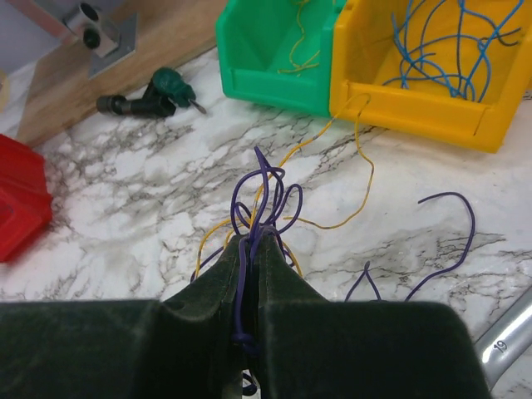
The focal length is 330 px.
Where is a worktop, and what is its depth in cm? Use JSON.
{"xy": [150, 183], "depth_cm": 37.6}
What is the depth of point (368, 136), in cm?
27.4
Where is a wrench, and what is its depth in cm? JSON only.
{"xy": [505, 337], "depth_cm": 18.4}
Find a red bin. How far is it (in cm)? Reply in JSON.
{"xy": [21, 199], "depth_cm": 39.7}
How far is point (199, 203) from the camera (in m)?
0.331
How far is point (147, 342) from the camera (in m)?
0.032
